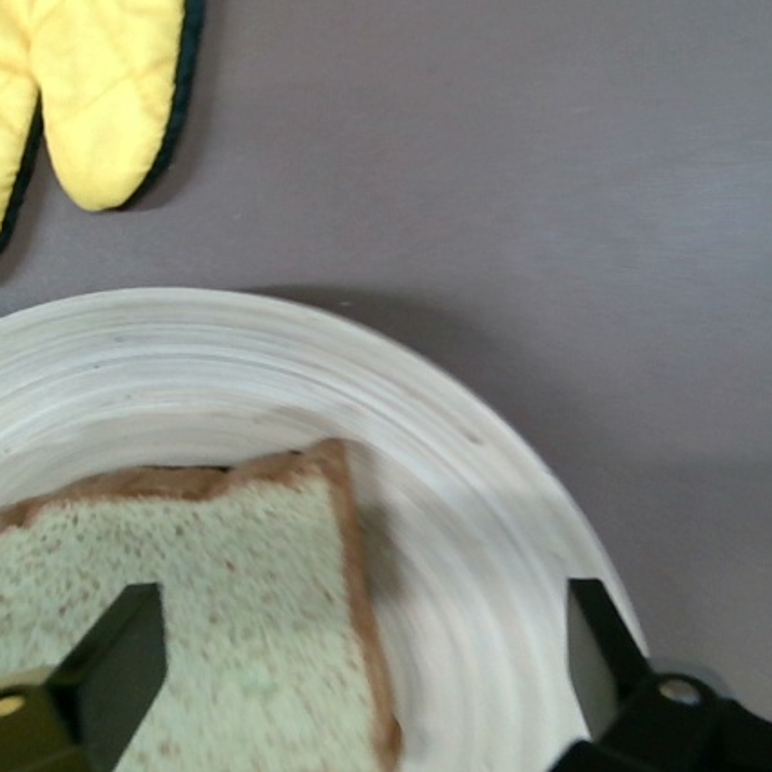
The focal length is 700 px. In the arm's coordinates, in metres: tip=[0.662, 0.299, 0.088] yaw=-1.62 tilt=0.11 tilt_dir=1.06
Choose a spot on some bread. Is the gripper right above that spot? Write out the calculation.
Bread: at (252, 550)
Where the gripper would land: (395, 513)
Error right in the image ≈ -0.042 m
Error up in the image ≈ -0.006 m
Image right, in the arm's axes = (cos(yaw), sin(yaw)) = (cos(-1.62), sin(-1.62)) = (-0.049, -0.999)
Image up, in the arm's axes = (-sin(yaw), cos(yaw)) = (0.999, -0.049)
Move = error right · image right + error up · image up = -0.042 · (-0.049, -0.999) + (-0.006) · (0.999, -0.049) = (-0.004, 0.042) m
Target = tip + move = (0.662, 0.299) + (-0.004, 0.042) = (0.658, 0.341) m
Distance to move = √((-0.004)² + 0.042²) = 0.042 m
Lined up (within 0.02 m)? 0.042 ≥ 0.02, so no
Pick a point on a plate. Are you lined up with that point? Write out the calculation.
Plate: at (71, 390)
Where the gripper would land: (395, 513)
Error right in the image ≈ -0.101 m
Error up in the image ≈ 0.041 m
Image right, in the arm's axes = (cos(yaw), sin(yaw)) = (cos(-1.62), sin(-1.62)) = (-0.049, -0.999)
Image up, in the arm's axes = (-sin(yaw), cos(yaw)) = (0.999, -0.049)
Move = error right · image right + error up · image up = -0.101 · (-0.049, -0.999) + 0.041 · (0.999, -0.049) = (0.046, 0.099) m
Target = tip + move = (0.662, 0.299) + (0.046, 0.099) = (0.708, 0.398) m
Distance to move = √(0.046² + 0.099²) = 0.109 m
Lined up (within 0.02 m)? 0.109 ≥ 0.02, so no
